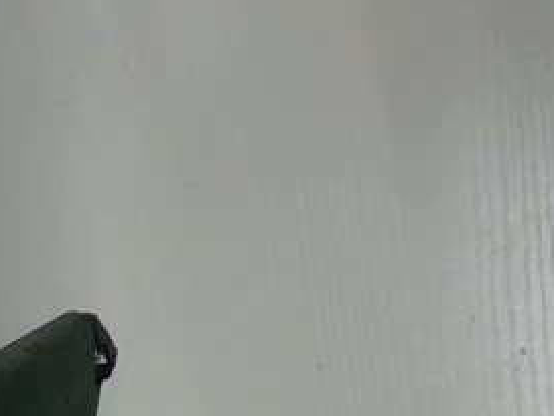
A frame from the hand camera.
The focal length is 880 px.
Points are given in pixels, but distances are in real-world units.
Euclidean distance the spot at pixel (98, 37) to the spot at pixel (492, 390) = 22.3 cm
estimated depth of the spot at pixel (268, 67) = 33.7 cm
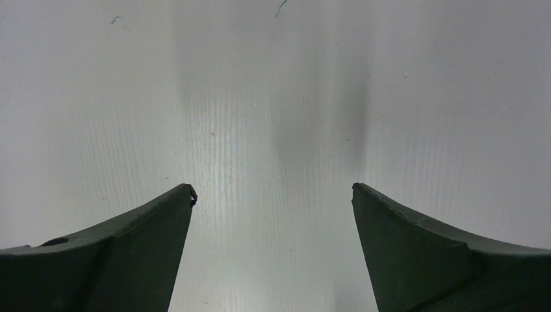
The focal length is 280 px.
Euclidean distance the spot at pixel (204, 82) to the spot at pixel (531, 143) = 25.2 cm
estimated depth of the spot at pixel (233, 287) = 26.6 cm
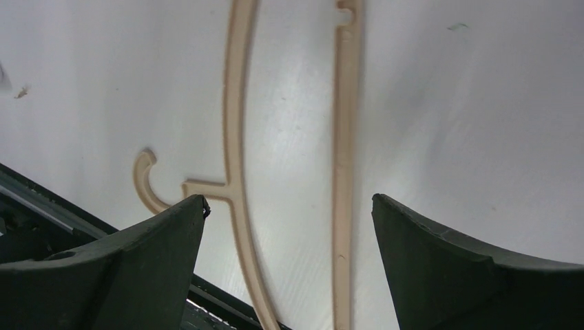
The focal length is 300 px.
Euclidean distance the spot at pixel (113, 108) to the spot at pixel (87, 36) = 6.7 cm
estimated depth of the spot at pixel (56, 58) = 29.3 cm
